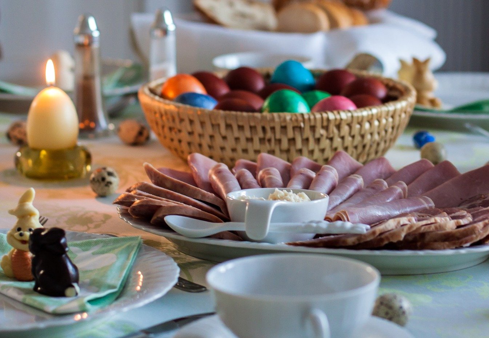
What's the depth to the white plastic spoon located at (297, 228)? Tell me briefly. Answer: Approximately 0.682 meters.
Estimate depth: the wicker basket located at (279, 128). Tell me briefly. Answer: 0.955 meters from the camera.
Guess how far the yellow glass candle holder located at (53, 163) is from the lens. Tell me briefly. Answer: About 1.010 meters.
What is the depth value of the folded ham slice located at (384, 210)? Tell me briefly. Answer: 0.729 meters or so.
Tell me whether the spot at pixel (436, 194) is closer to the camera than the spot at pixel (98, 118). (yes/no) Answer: Yes
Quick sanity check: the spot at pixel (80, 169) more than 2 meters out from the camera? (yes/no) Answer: No
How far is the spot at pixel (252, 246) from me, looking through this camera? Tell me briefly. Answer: I'd say 0.686 meters.
